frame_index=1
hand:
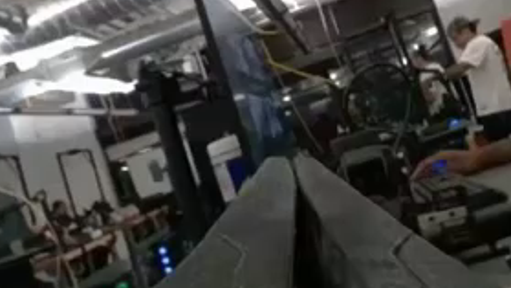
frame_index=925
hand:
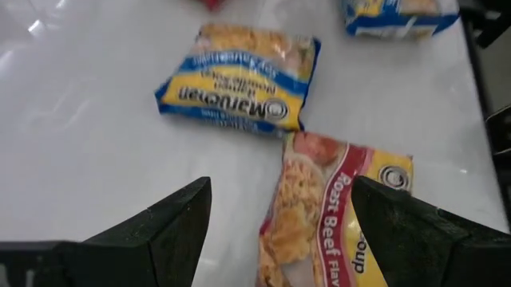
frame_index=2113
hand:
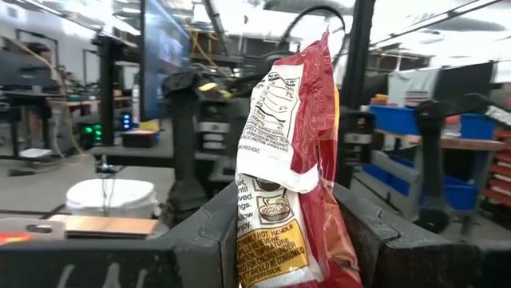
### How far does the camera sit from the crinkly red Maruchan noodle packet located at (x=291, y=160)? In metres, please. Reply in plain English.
The estimated depth of the crinkly red Maruchan noodle packet located at (x=291, y=160) from the camera is 0.08 m.

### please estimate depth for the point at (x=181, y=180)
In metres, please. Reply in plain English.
The estimated depth of the point at (x=181, y=180) from the camera is 0.57 m.

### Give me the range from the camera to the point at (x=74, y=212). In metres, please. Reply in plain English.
Judging by eye, the point at (x=74, y=212) is 1.25 m from the camera.

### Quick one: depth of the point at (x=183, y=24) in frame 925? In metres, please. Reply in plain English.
In camera coordinates, the point at (x=183, y=24) in frame 925 has a depth of 0.30 m.

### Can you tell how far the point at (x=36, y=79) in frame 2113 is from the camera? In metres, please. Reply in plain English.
The distance between the lens and the point at (x=36, y=79) in frame 2113 is 3.31 m.

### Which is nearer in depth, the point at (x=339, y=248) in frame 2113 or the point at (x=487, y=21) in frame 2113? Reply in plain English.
Of the point at (x=339, y=248) in frame 2113 and the point at (x=487, y=21) in frame 2113, the lower depth value goes to the point at (x=339, y=248) in frame 2113.

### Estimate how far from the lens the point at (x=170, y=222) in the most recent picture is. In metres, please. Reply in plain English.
The estimated depth of the point at (x=170, y=222) in the most recent picture from the camera is 0.58 m.

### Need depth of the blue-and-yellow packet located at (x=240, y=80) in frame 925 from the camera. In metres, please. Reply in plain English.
Relative to the camera, the blue-and-yellow packet located at (x=240, y=80) in frame 925 sits at a depth of 0.23 m.

